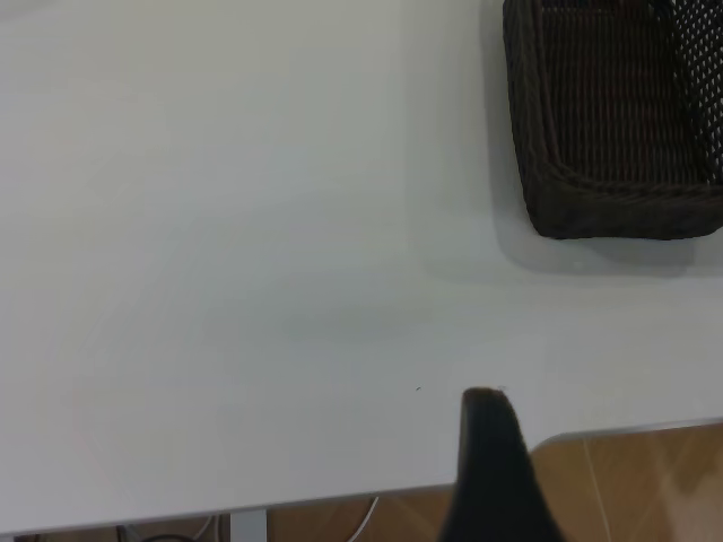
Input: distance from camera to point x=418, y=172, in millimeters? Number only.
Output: 558
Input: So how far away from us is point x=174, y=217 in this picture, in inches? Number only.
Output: 21.2
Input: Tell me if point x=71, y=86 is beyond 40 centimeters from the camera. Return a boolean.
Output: True
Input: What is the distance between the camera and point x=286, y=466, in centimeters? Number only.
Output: 45.9
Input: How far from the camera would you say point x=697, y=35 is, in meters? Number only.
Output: 0.556
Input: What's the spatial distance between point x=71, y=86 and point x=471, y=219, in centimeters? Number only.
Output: 35.5
